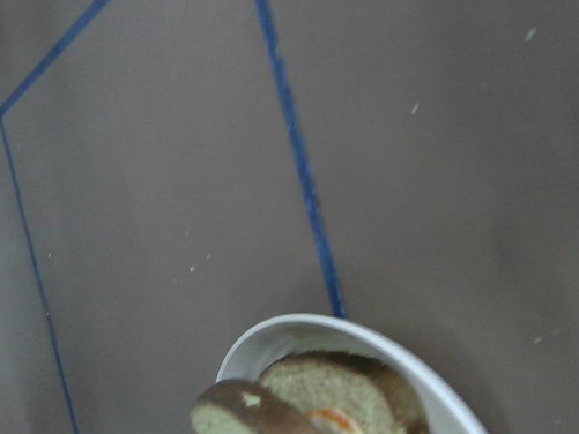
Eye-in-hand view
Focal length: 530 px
Tell me the distance from the viewpoint to the point at (x=574, y=316). In cm, please.
Roughly 20.0 cm

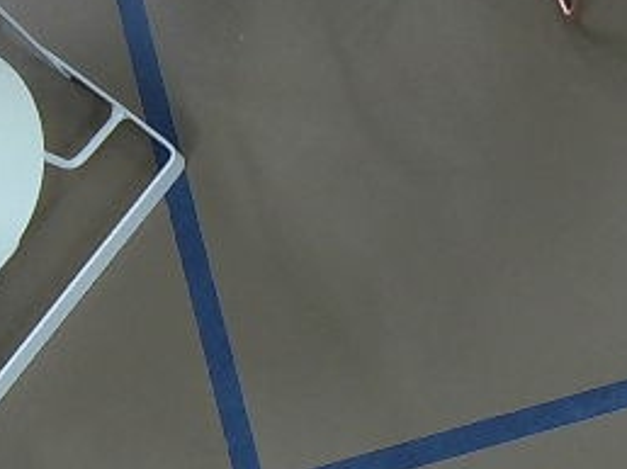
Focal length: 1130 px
Tell me the distance from the viewpoint to the point at (x=390, y=436). In cm, please.
Roughly 40.4 cm

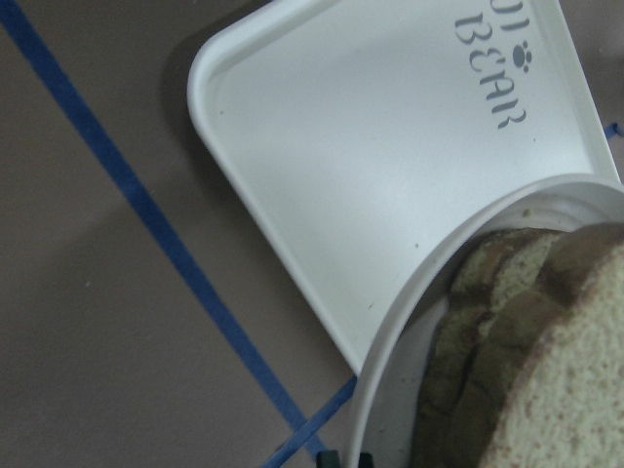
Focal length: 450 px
Tell me the distance from the viewpoint to the point at (x=618, y=120). In cm, please.
Roughly 37.5 cm

